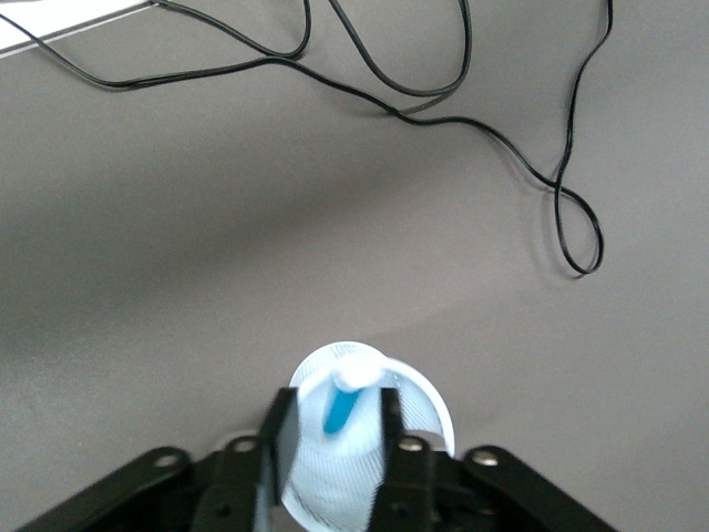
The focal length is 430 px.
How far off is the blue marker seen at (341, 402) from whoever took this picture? 22.9 centimeters
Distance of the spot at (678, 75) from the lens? 37.1 centimeters
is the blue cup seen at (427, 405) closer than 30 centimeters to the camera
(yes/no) yes
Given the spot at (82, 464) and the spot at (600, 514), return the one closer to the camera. the spot at (82, 464)
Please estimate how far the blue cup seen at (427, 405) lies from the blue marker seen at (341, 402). 4.6 centimeters
